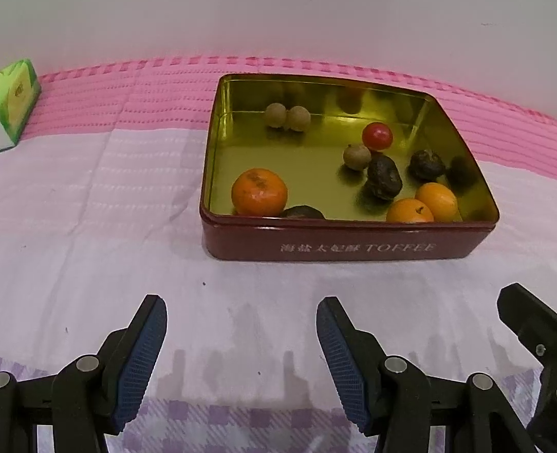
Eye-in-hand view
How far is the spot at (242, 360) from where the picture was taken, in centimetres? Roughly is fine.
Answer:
The spot at (242, 360) sits about 19 centimetres away.
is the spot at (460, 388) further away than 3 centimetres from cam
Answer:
Yes
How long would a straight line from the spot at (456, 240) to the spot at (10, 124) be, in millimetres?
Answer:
Around 474 millimetres, point to point.
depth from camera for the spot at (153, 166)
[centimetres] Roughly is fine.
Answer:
Its depth is about 27 centimetres.
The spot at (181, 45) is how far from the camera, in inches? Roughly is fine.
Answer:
I'd estimate 14 inches.
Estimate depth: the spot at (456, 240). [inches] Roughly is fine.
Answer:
I'd estimate 9 inches.
